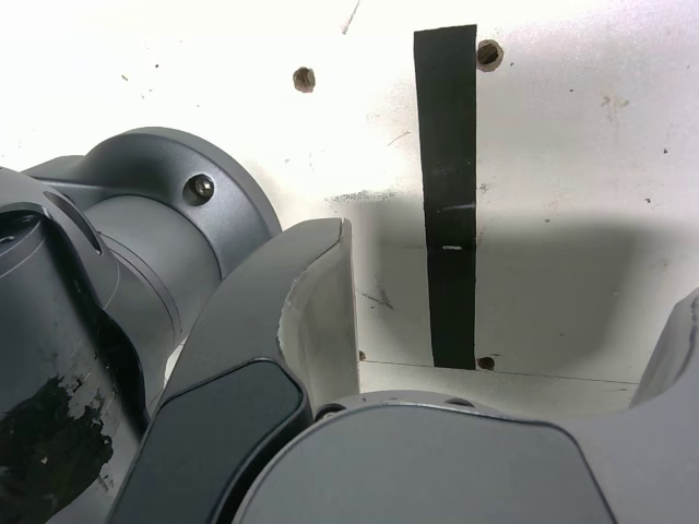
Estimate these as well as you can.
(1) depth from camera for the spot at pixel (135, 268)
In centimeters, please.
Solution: Depth: 14.8 centimeters.
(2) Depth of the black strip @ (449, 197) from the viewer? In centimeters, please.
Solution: 16.5 centimeters or so.
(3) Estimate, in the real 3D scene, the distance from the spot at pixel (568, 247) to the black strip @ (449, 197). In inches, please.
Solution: roughly 2.0 inches
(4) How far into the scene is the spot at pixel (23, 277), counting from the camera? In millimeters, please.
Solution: Somewhere near 103 millimeters.
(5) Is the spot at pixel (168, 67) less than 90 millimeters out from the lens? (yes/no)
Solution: No.
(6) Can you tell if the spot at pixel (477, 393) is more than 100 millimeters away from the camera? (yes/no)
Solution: Yes.
